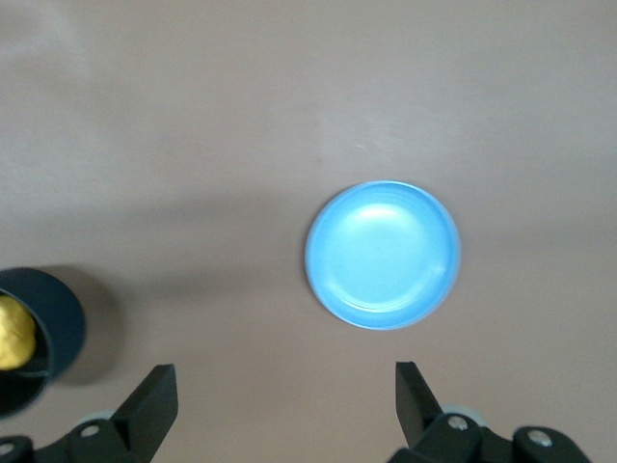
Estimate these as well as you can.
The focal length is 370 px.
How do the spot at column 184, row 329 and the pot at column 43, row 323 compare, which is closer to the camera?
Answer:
The pot at column 43, row 323.
